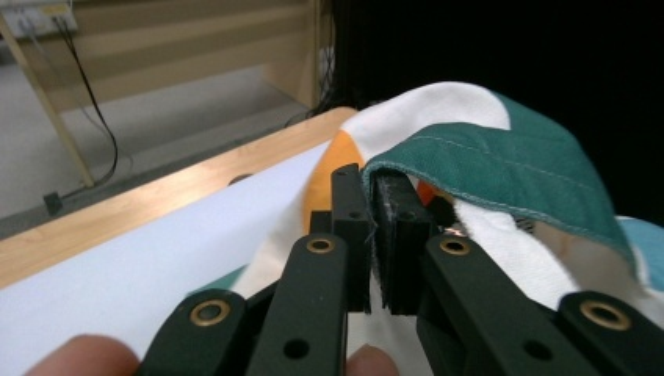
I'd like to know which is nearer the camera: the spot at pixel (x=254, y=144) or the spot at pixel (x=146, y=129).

the spot at pixel (x=254, y=144)

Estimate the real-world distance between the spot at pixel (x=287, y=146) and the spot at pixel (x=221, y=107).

around 65.5 inches

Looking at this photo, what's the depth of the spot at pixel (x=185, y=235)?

around 13.5 inches

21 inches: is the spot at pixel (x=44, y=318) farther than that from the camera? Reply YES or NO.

NO

